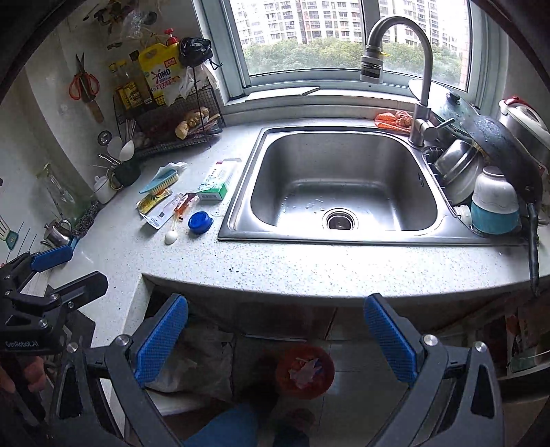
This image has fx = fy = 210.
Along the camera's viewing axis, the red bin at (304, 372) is 76.6 cm out.
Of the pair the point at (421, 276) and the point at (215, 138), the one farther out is the point at (215, 138).
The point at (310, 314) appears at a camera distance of 46.2 cm.
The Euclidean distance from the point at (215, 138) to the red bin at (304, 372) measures 97.2 cm.
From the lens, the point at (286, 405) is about 71.7 cm away.
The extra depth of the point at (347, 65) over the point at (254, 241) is 17.5 cm.
